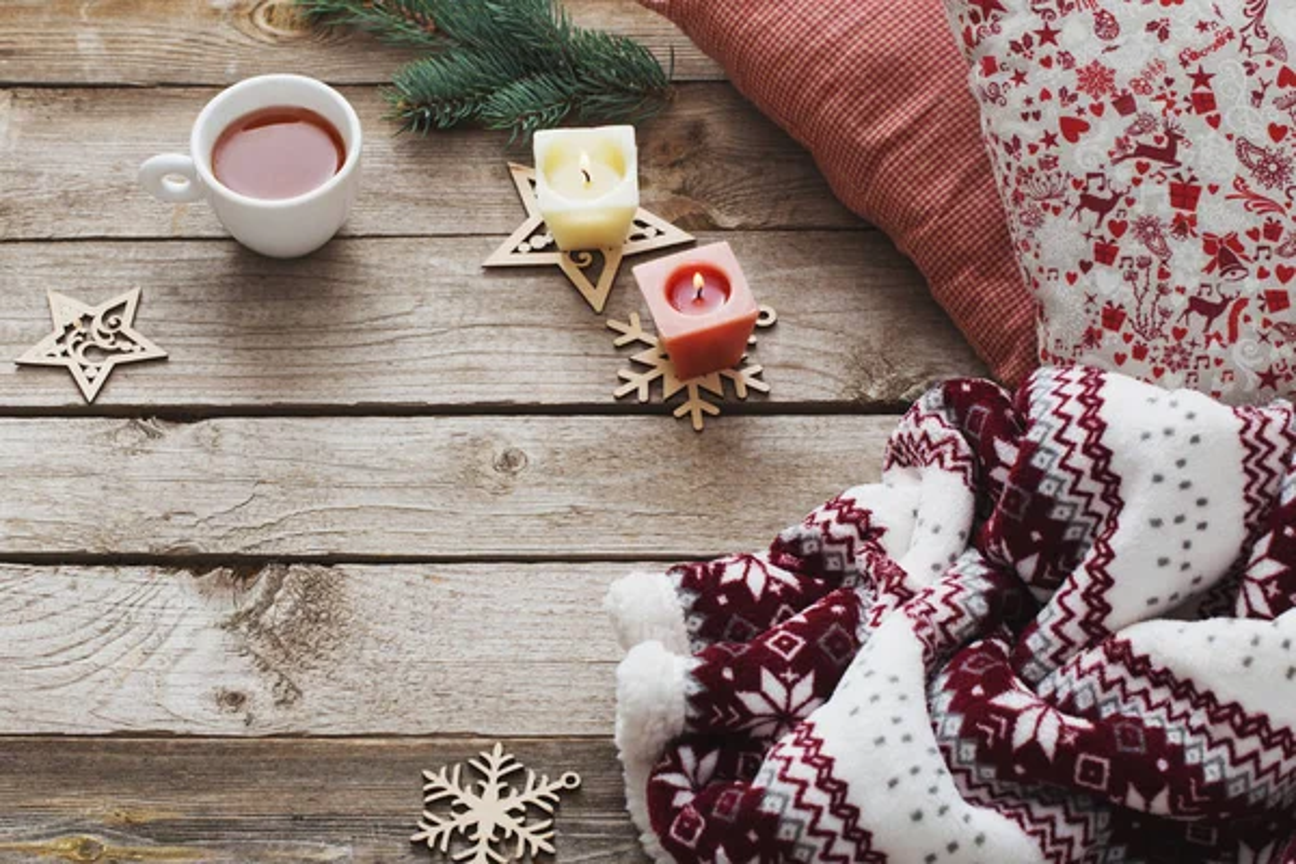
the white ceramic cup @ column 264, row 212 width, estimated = 0.088 m
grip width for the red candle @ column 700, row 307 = 0.048 m
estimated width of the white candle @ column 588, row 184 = 0.051 m
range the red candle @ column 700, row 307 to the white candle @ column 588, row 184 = 0.091 m
